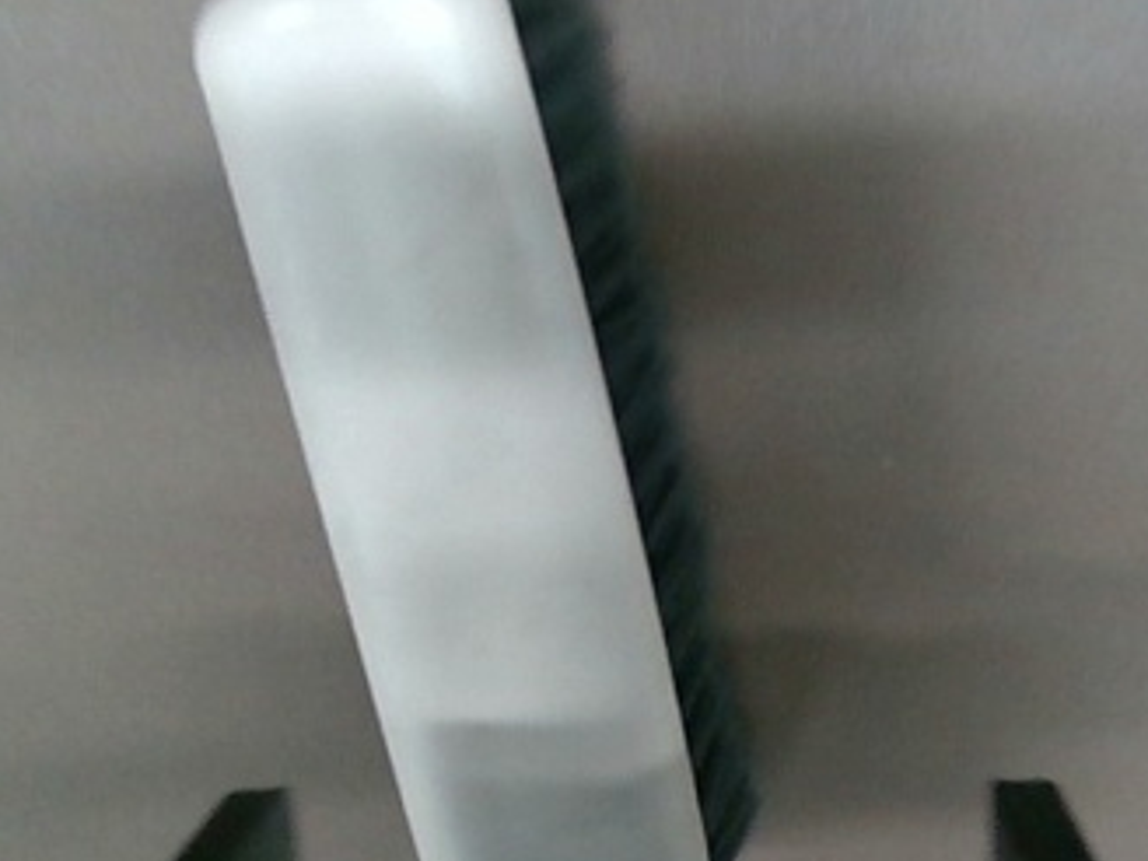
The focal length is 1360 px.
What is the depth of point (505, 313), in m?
0.166
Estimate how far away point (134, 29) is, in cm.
20.1
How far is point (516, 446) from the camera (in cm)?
16.8
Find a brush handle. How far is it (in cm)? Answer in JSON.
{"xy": [362, 71], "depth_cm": 15.6}
